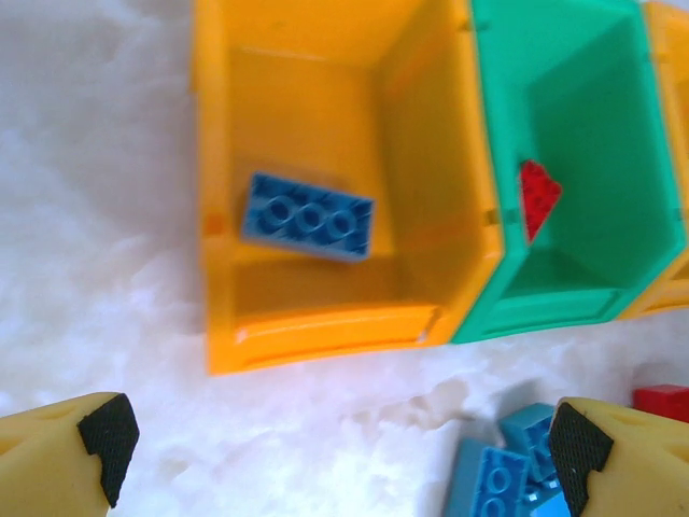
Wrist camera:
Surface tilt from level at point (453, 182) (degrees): 88 deg
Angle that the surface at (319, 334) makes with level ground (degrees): 47 deg
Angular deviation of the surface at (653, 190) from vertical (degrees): 23 deg
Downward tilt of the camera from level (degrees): 68 deg
